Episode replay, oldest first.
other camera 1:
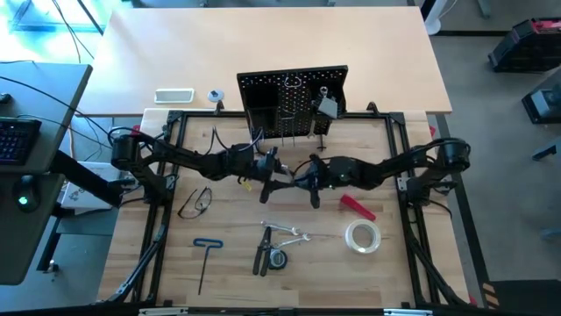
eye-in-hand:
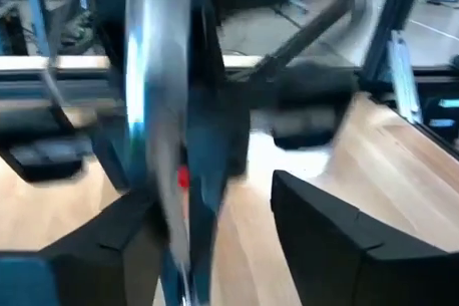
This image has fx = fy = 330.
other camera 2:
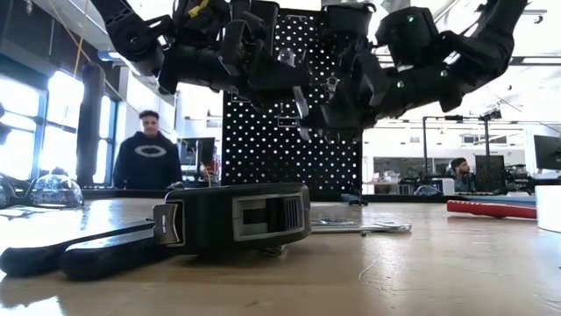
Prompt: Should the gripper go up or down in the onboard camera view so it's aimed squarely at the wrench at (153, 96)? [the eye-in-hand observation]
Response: up

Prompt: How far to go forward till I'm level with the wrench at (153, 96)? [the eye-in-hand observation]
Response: 5 millimetres

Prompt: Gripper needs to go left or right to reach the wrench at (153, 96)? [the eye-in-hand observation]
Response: left

